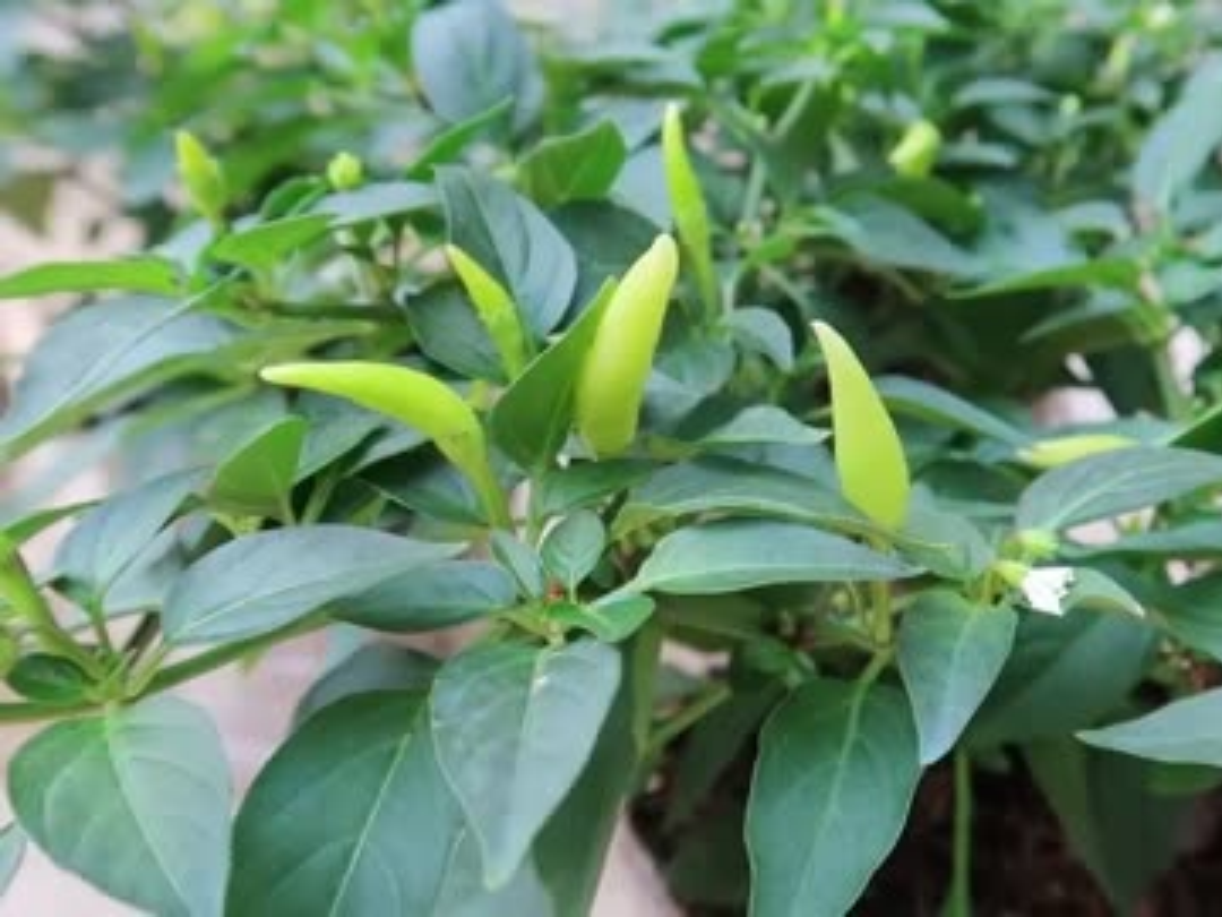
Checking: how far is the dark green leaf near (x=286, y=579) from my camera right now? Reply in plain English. Somewhere near 33 cm.
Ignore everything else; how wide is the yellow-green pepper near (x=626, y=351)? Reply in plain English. Around 1 cm, I'd say.
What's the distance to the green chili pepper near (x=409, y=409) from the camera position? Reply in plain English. Approximately 34 cm.
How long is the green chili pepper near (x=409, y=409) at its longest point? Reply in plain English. It comes to about 4 cm.
